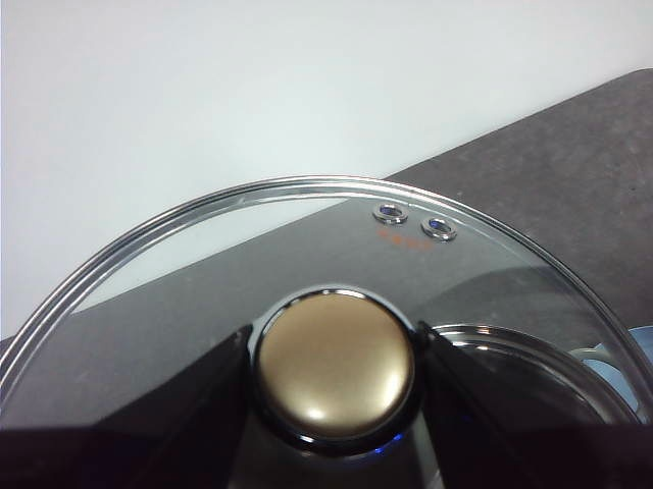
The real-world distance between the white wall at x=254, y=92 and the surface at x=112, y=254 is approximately 584 millimetres.
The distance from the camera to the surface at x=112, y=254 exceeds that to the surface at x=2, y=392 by 32 millimetres.
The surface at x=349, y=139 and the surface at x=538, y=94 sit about 420 millimetres from each other.
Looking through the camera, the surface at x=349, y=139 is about 818 millimetres away.
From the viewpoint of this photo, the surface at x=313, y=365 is 102 millimetres away.
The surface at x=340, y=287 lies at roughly 121 millimetres from the camera.
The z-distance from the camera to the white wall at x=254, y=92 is 710 millimetres.
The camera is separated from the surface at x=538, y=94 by 940 millimetres.
